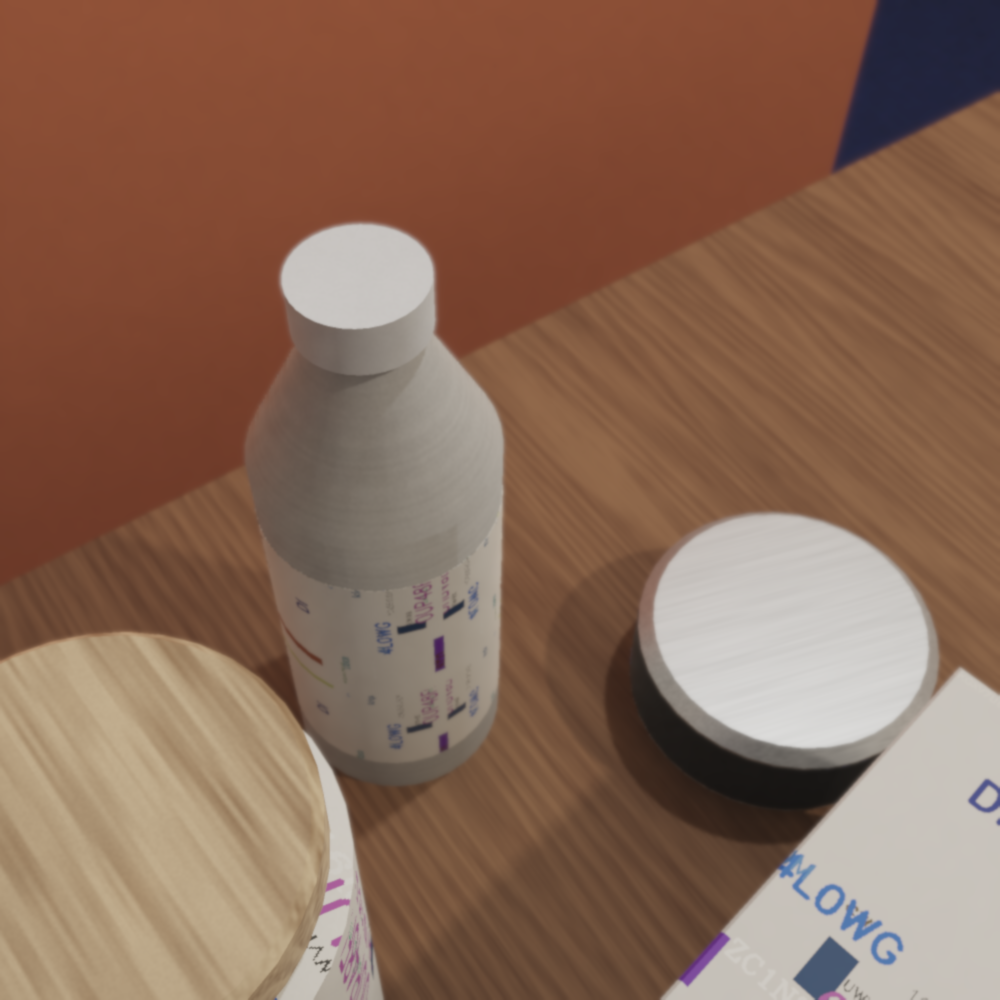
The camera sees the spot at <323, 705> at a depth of 13.7 in.
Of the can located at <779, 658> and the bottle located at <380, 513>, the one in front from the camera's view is the bottle.
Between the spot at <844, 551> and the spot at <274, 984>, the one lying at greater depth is the spot at <844, 551>.
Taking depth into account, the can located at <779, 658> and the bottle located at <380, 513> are 5.5 in apart.
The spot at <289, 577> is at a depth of 12.0 in.
